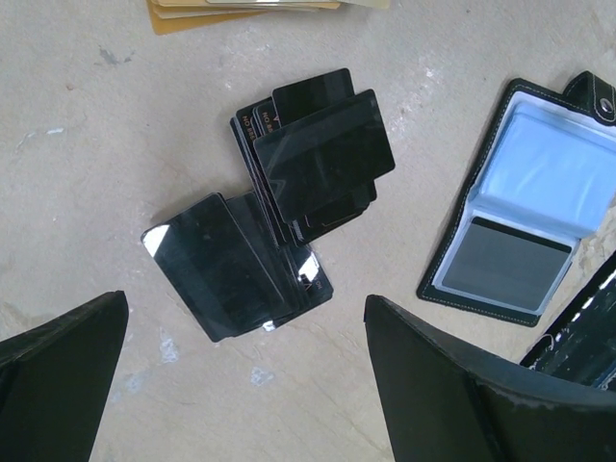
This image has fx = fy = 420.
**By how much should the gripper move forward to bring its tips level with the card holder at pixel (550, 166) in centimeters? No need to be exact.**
13 cm

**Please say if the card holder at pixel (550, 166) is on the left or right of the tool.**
Right

